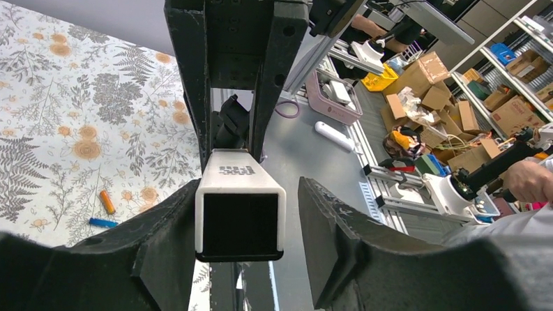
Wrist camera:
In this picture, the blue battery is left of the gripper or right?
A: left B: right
A
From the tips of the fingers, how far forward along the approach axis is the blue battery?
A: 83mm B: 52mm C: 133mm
C
